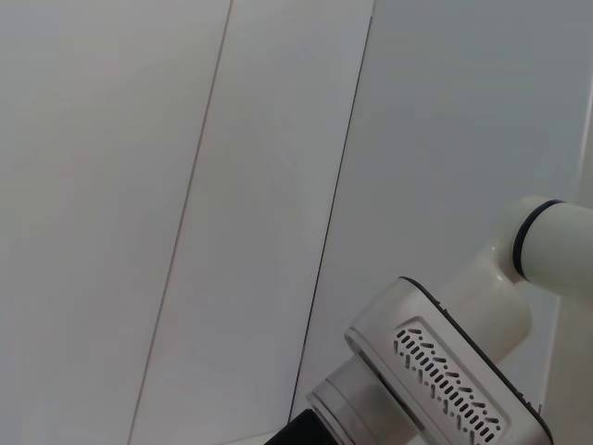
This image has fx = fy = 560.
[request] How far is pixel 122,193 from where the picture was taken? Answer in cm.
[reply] 58.7
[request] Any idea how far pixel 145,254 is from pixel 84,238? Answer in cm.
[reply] 8.6
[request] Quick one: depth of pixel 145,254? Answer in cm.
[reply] 62.7
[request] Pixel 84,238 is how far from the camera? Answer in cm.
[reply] 55.4
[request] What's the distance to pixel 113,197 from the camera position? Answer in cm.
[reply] 57.8
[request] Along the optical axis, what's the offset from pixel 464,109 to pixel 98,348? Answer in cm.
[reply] -34.7
